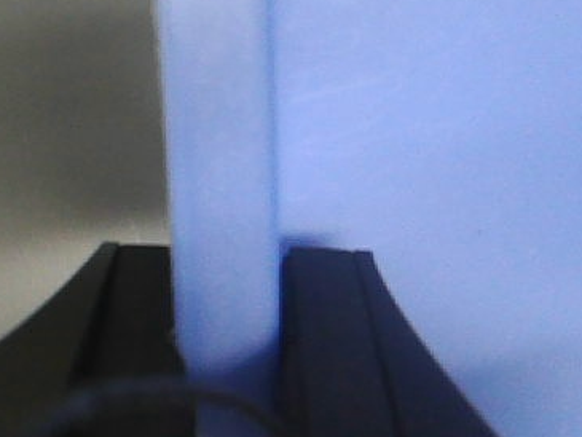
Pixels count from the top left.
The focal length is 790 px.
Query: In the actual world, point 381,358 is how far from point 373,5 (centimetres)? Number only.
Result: 6.3
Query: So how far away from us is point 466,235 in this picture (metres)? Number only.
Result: 0.148
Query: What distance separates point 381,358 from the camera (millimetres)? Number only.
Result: 88
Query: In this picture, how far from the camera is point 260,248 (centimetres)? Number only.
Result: 9.0
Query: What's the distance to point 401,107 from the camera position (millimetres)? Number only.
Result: 136
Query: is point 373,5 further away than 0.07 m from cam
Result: Yes
